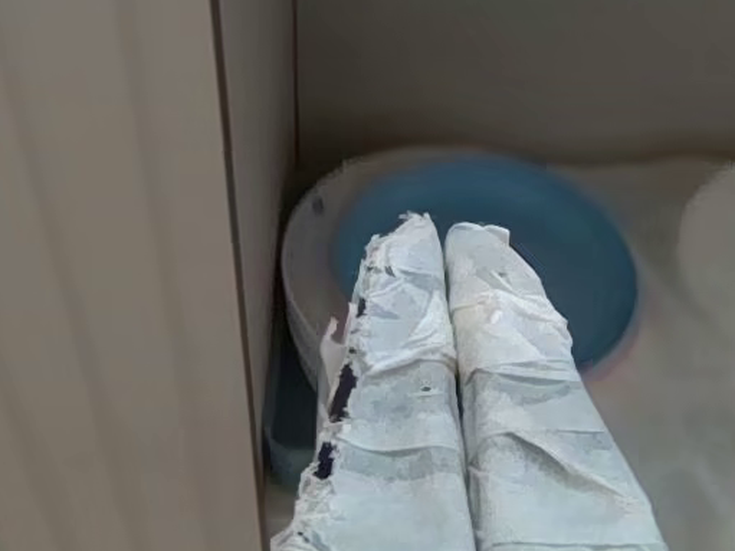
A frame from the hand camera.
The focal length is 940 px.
[request] Where along the depth axis is pixel (202,177), counting from the camera? Answer in inches. No need to be exact. Format: JSON
[reply] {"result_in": 14}
[request] i need the depth for the blue plate at (550,245)
Answer in inches. No need to be exact. Format: JSON
[reply] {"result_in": 25}
[request] Need the closer of pixel (332,210) and pixel (498,59) to the camera. Format: JSON
[reply] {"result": "pixel (332,210)"}
